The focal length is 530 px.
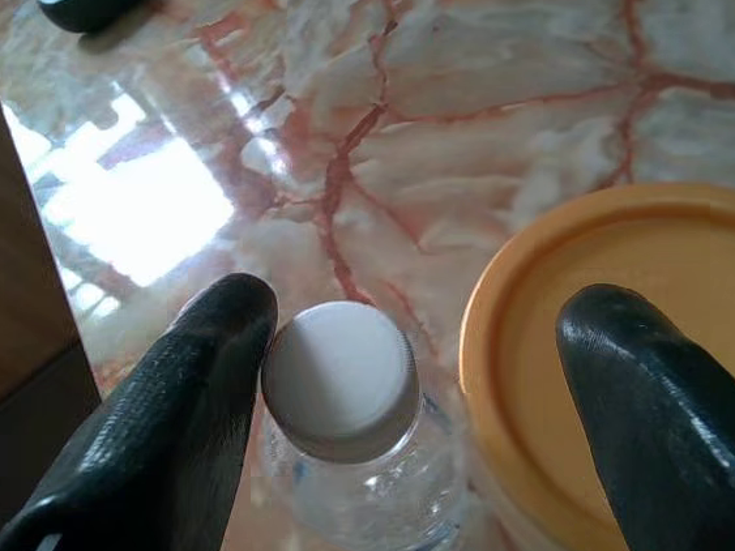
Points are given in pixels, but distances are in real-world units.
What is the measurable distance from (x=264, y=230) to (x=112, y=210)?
0.398ft

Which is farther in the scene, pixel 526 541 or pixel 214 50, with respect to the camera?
pixel 214 50

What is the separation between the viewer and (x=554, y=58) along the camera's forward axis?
0.312 m

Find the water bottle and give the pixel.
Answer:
(351, 447)

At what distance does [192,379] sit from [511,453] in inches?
4.27

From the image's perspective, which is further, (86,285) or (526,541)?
(86,285)

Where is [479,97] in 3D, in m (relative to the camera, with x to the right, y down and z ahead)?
(0.067, -0.106, 0.311)

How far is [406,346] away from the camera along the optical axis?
0.323ft

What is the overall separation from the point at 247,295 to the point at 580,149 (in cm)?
22.9

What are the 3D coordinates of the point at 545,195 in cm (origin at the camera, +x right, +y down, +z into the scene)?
(8.9, -4.0, 26.1)

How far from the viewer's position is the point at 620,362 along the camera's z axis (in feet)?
0.250

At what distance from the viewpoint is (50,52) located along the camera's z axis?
49.5 cm

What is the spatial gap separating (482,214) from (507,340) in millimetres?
107

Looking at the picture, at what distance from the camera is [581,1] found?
0.332 m

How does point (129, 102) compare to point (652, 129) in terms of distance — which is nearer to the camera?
point (652, 129)

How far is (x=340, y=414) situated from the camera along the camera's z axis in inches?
3.60

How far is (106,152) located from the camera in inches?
15.24

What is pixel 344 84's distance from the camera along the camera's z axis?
1.153 feet
